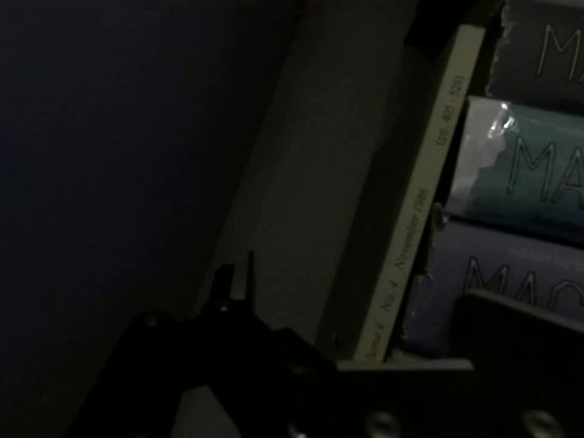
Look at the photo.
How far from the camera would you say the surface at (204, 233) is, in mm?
about 260mm
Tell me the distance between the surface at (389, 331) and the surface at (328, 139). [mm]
about 195mm
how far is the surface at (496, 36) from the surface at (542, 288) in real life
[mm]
about 86mm
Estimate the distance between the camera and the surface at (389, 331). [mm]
about 134mm
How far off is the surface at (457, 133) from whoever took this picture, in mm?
about 142mm
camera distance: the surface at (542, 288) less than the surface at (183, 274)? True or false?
true
